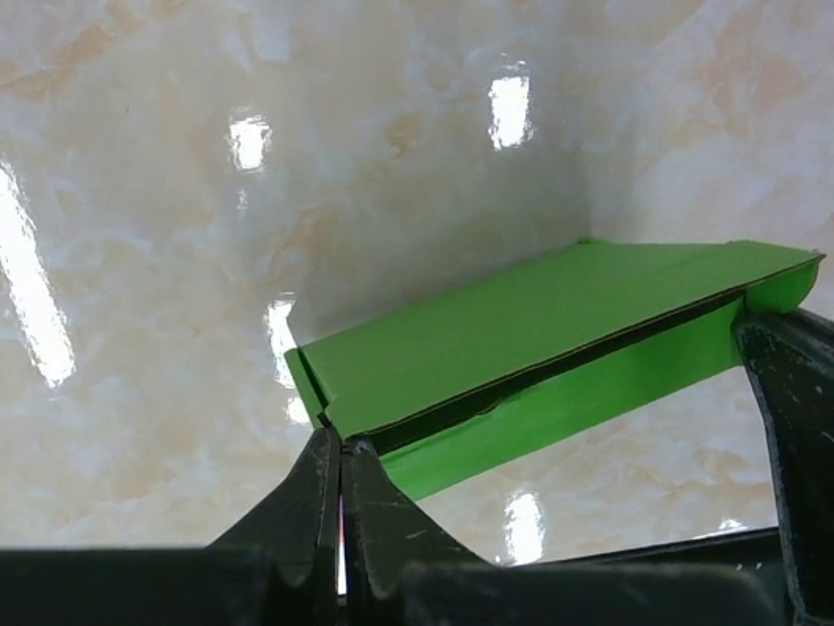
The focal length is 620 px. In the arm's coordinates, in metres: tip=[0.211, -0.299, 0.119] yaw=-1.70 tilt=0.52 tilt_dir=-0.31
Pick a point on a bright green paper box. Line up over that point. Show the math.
Bright green paper box: pixel (461, 382)
Going straight down, the gripper lands at: (331, 387)
Error right in the picture ≈ 0.031 m
Error up in the picture ≈ 0.013 m
Picture right, in the arm's axes = (cos(yaw), sin(yaw)) = (cos(-1.70), sin(-1.70)) = (-0.129, -0.992)
Picture up, in the arm's axes = (-sin(yaw), cos(yaw)) = (0.992, -0.129)
Move = error right × picture right + error up × picture up = 0.031 × (-0.129, -0.992) + 0.013 × (0.992, -0.129) = (0.009, -0.032) m
Goal = tip + move = (0.211, -0.299) + (0.009, -0.032) = (0.220, -0.331) m
Distance to move = √(0.009² + (-0.032)²) = 0.033 m
Lined up before the move (within 0.02 m)? 0.033 ≥ 0.02, so no
